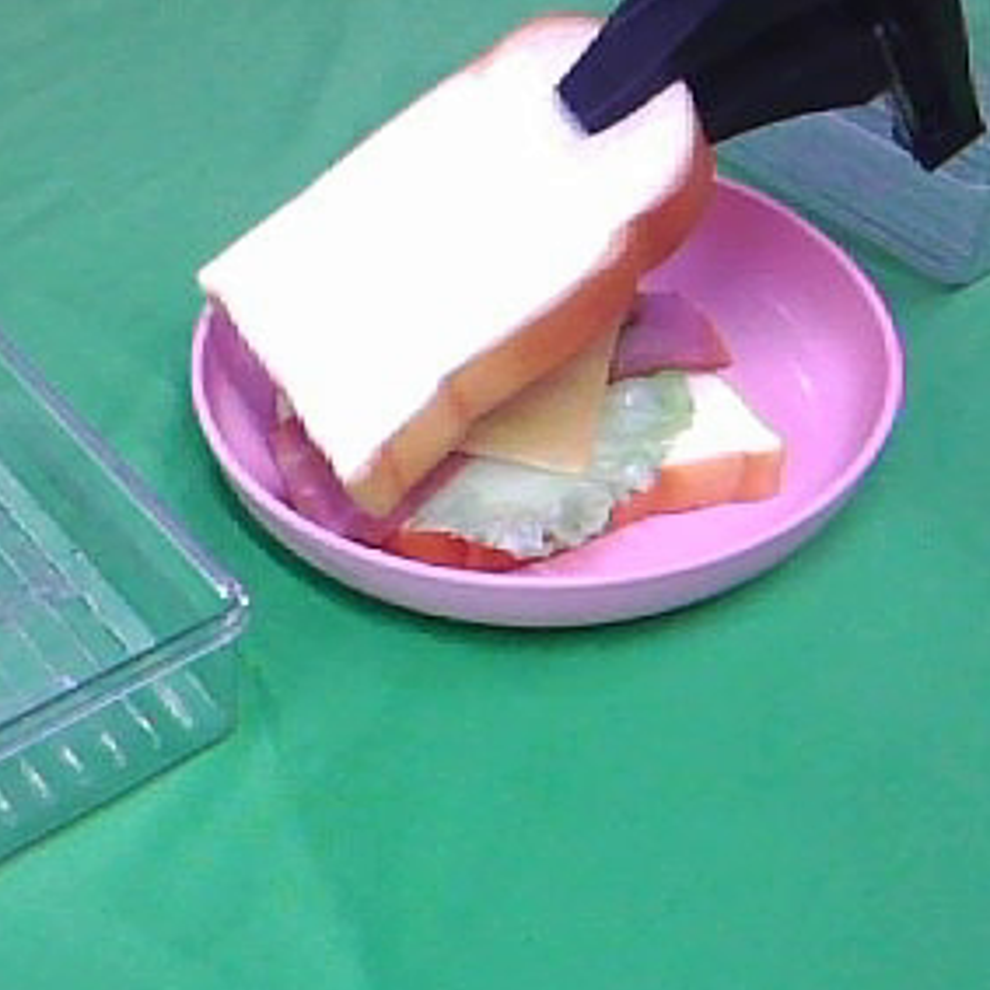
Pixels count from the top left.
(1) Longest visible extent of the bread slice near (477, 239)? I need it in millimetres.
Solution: 127 mm
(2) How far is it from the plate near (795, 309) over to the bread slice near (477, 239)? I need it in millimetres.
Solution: 140 mm
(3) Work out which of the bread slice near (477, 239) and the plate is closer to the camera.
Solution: the bread slice
